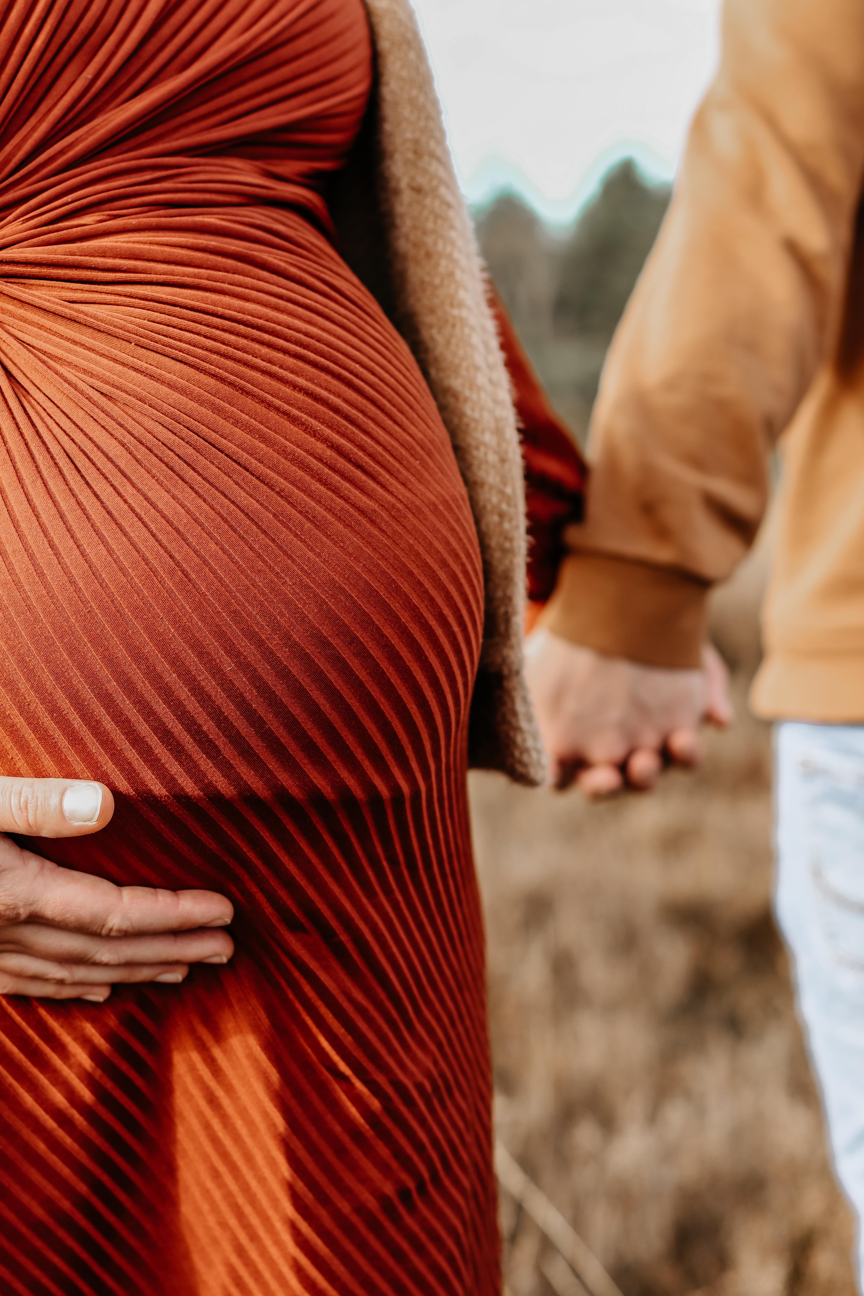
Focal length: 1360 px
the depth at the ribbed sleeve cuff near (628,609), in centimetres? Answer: 79.2 cm
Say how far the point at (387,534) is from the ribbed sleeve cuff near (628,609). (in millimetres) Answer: 292 mm
